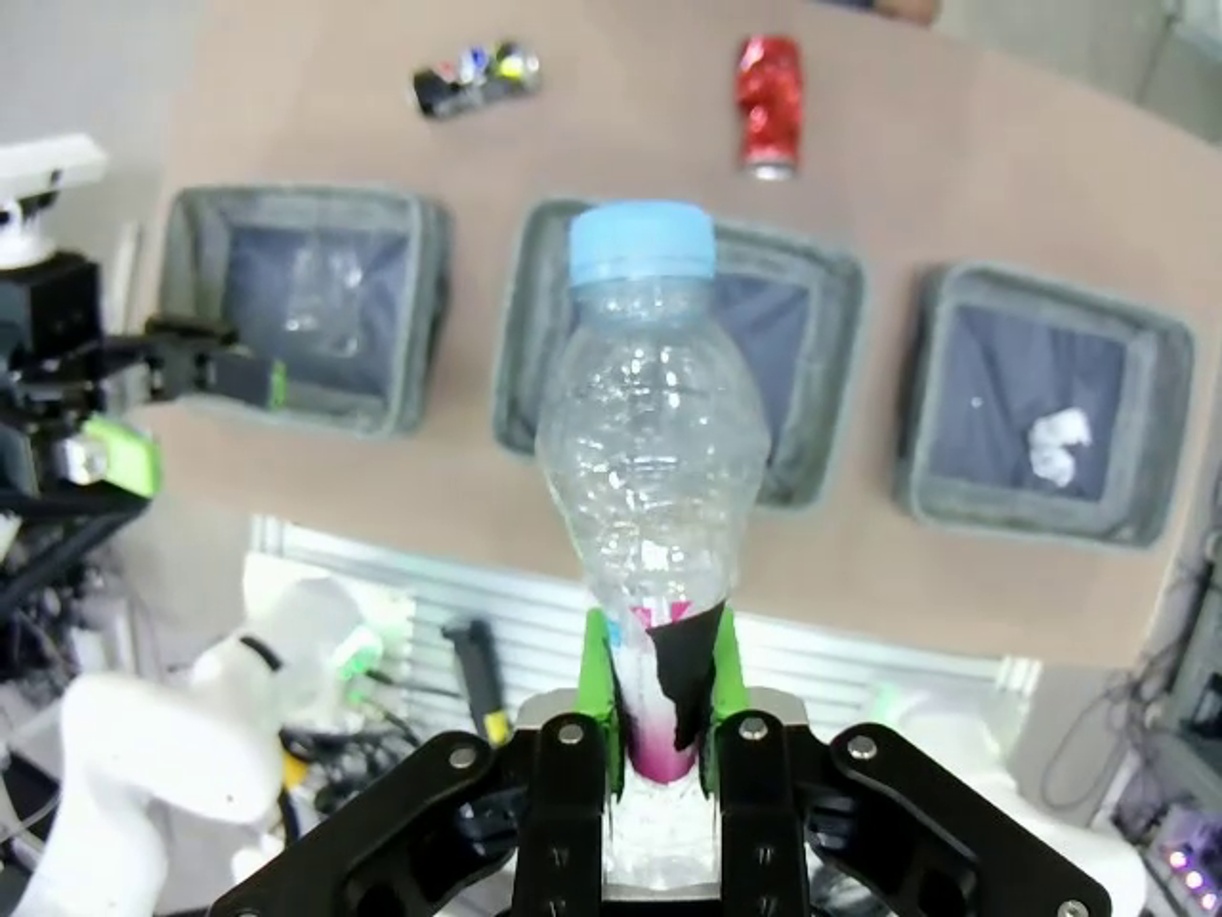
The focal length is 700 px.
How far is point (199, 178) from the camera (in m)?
0.644
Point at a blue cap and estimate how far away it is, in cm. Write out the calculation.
Location: (646, 243)
Edge pixels: (569, 245), (714, 241)
Size in pixels = √((714 − 569)² + (245 − 241)²) = 145 px
True size ≈ 3.0 cm
Depth = focal length × true size / size in pixels = 700 × 3.0 / 145 = 14.5 cm
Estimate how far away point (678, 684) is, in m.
0.125
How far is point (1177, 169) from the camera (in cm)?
51.7
